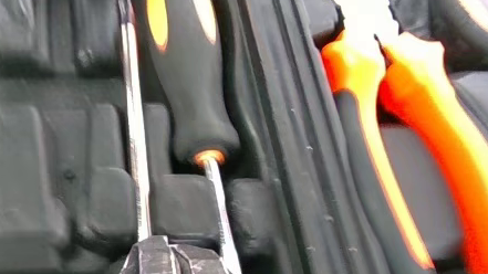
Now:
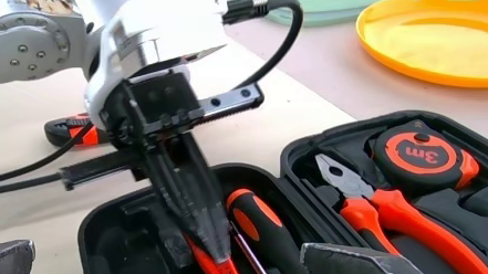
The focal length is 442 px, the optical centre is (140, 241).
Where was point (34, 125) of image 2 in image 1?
out of view
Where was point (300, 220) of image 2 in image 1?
[247, 41]
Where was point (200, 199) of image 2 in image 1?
out of view
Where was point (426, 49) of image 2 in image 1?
out of view
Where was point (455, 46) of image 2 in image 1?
out of view
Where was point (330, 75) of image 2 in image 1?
out of view
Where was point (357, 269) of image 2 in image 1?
on the gripper
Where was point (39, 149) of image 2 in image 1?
out of view
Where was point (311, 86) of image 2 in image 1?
out of view
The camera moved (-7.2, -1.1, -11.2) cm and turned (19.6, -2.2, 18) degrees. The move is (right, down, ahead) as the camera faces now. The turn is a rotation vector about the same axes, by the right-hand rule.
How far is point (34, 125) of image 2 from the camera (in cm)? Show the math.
Same point in image 1: out of view, so can't triangulate
Estimated depth ≈ 41.8 cm
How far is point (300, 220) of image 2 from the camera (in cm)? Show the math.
Same point in image 1: (247, 41)
Lens distortion: small
With the camera's turn undone = (247, 41) rotated by (-19.6, 2.2, -18) degrees = (215, 178)
Shift in x = 215 − 300 = -85 px
Pixels from centre = 215 − 140 = 75 px
Depth = (focal length × move right − pixels from centre × move ahead) / shift = (442 × (-7.2) − 75 × (-11.2)) / (-85) = (-3182.4 − (-840)) / (-85) = -2342.4 / (-85) = 27.6 cm
